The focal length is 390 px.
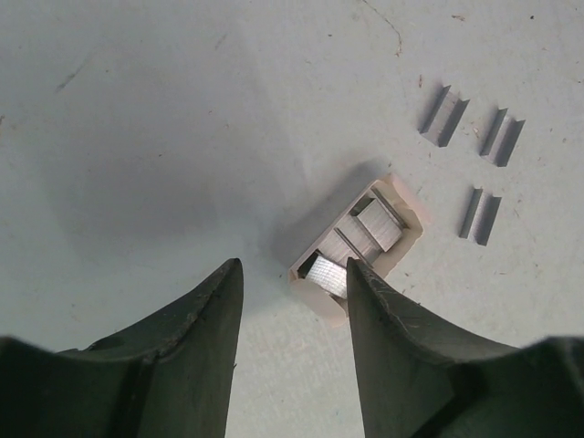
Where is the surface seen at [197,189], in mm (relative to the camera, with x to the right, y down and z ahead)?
(-39, -12, 162)

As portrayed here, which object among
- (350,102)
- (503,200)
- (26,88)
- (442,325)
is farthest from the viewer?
(503,200)

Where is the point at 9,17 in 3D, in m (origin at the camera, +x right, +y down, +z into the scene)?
(-0.101, -0.072, 0.141)

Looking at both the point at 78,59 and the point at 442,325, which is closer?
the point at 442,325

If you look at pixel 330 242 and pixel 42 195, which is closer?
pixel 42 195

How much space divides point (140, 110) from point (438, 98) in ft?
0.441

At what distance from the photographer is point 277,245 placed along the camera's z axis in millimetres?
172

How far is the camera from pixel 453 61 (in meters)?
0.187

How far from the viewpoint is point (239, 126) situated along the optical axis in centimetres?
16.4

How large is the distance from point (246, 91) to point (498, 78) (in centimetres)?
12.8

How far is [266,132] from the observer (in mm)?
168

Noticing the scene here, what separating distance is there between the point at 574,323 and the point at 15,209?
11.13 inches

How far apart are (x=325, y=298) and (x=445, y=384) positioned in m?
0.129

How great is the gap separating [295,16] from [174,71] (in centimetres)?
5.6

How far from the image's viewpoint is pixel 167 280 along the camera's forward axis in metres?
0.162

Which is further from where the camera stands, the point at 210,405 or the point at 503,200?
the point at 503,200

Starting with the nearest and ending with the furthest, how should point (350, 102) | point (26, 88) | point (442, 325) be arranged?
point (442, 325) → point (26, 88) → point (350, 102)

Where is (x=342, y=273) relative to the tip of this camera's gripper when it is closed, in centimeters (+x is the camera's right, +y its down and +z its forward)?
(2.1, 0.5, 2.1)

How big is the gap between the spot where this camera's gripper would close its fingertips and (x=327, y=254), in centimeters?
3.0

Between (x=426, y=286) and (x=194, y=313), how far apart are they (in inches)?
5.38

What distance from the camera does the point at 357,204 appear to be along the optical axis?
0.590 feet

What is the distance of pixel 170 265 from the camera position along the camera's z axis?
0.162 metres

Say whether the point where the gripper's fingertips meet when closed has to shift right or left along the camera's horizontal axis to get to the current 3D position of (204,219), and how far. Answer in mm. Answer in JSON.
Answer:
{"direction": "left", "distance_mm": 37}

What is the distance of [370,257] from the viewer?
0.592ft

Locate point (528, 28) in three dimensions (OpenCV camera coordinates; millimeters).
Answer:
(121, -97, 197)

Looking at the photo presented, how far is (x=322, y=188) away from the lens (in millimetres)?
176

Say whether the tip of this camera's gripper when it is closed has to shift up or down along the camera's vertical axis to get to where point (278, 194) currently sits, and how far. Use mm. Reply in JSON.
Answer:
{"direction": "up", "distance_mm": 29}
